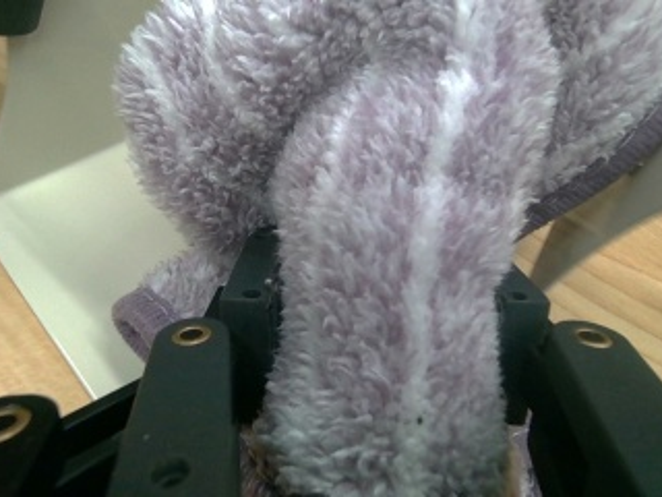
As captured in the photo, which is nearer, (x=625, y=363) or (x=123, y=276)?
(x=625, y=363)

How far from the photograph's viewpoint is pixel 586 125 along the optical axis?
0.082m

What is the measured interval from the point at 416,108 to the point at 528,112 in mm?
18

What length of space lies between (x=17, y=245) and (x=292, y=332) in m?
0.082

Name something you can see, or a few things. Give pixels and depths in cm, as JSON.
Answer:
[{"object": "towel", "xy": [377, 135], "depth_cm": 7.1}]

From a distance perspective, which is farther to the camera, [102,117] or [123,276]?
[102,117]

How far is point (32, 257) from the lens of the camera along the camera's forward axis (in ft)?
0.359

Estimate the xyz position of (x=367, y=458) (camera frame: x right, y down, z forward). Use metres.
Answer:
(0.005, 0.029, 0.063)

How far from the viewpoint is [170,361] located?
0.063 meters

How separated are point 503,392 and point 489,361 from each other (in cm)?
1.1

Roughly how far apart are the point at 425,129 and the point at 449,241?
1.8 cm

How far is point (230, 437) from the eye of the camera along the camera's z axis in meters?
0.051

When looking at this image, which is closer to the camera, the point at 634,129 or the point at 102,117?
the point at 634,129

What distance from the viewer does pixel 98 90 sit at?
0.142 meters

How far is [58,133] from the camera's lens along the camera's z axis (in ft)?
0.427

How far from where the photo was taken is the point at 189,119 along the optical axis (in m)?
0.079

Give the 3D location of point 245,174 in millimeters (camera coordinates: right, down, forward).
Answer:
(-16, -14, 84)

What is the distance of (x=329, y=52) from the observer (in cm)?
7.4
